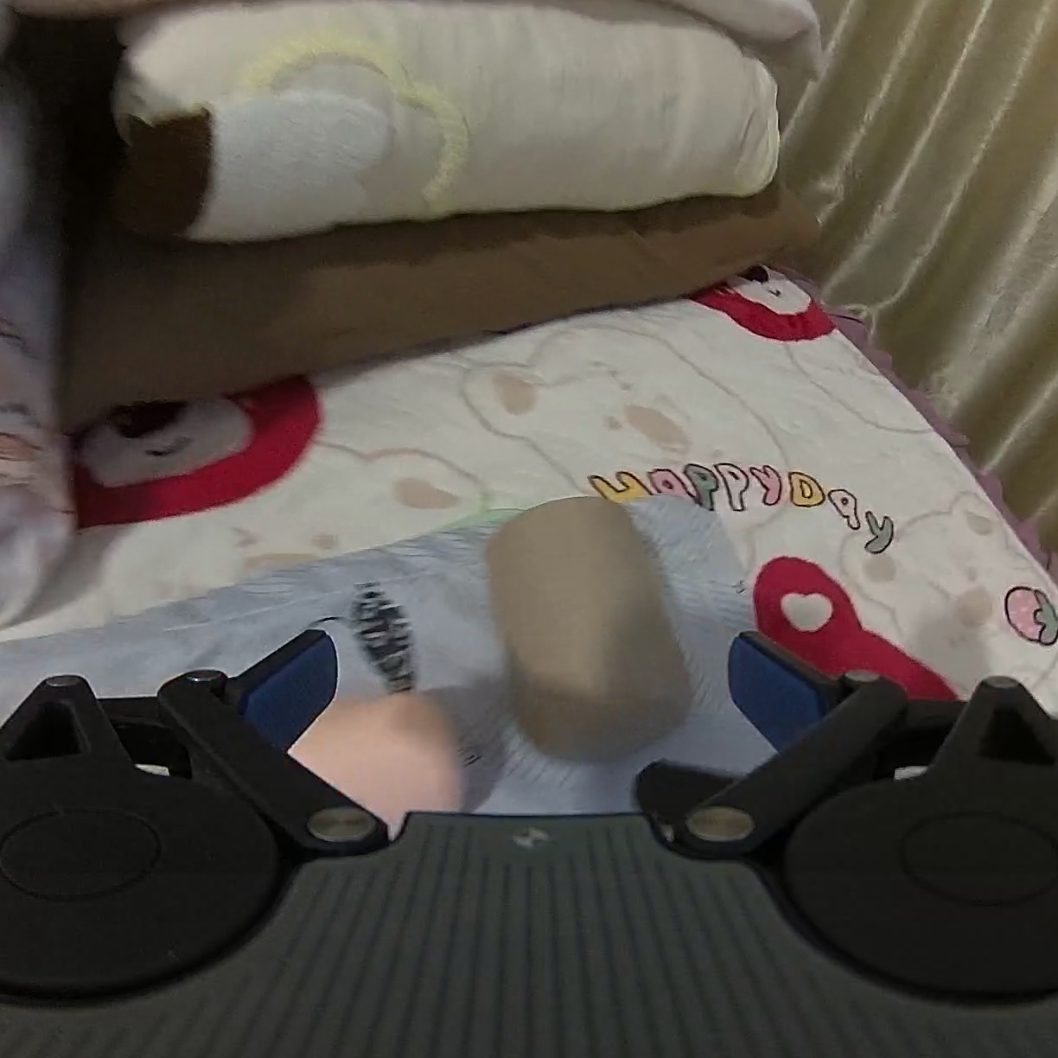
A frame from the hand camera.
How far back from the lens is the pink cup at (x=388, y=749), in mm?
Its depth is about 216 mm.
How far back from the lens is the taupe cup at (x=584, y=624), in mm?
Its depth is about 257 mm.
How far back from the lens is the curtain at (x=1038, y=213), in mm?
Its depth is about 570 mm.
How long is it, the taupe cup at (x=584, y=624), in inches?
4.6 in end to end.
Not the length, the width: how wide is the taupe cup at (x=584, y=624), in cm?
7.1 cm wide.
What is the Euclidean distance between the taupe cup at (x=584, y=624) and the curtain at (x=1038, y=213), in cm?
roughly 81.5 cm
